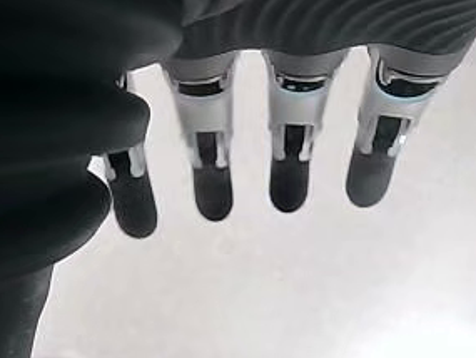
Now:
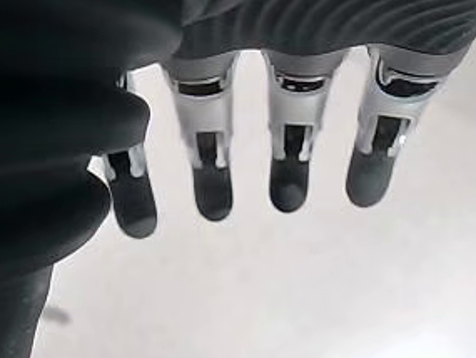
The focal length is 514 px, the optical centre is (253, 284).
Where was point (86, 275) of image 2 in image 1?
[88, 274]
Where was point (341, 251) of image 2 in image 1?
[329, 205]
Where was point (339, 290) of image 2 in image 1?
[334, 243]
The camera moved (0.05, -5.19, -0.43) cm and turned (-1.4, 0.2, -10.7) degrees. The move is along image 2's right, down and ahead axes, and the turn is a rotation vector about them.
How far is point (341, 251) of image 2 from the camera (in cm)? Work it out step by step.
Same point in image 1: (329, 205)
Lens distortion: small
Without the rotation = (329, 205) rotated by (1.4, -0.2, 10.7) degrees = (342, 208)
Shift in y = 208 - 251 = -43 px
Pixels from centre = 208 - 284 = -76 px
Depth = (focal length * move down - pixels from centre * move ahead) / shift = (514 * (-5.19) - (-76) * (-0.43)) / (-43) = (-2667.66 - 32.68) / (-43) = -2700.34 / (-43) = 62.8 cm
